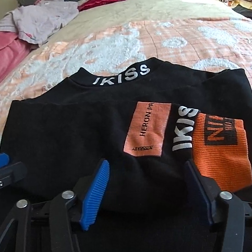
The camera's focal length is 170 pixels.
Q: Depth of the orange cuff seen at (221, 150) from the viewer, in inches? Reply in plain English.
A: The z-distance from the camera to the orange cuff seen at (221, 150) is 5.1in.
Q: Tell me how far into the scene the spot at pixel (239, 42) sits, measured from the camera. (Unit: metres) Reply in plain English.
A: The spot at pixel (239, 42) has a depth from the camera of 0.291m.
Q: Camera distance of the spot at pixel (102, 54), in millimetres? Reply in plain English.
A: In camera coordinates, the spot at pixel (102, 54) has a depth of 364mm.
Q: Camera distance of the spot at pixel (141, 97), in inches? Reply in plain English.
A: The z-distance from the camera to the spot at pixel (141, 97) is 8.4in.
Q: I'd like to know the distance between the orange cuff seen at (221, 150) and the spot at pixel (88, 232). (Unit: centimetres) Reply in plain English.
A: The vector from the orange cuff seen at (221, 150) to the spot at pixel (88, 232) has a length of 14.1cm.
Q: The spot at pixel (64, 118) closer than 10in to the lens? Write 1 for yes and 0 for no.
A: 1
